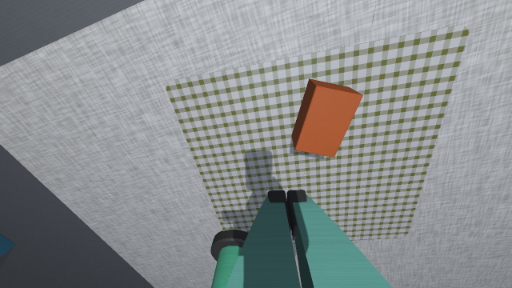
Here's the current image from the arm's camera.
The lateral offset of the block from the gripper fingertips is 2.1 inches right.
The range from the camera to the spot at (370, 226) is 12.4 inches.
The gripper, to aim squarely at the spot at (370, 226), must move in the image down.
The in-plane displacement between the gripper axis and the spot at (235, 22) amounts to 1.4 inches left and 2.8 inches up.
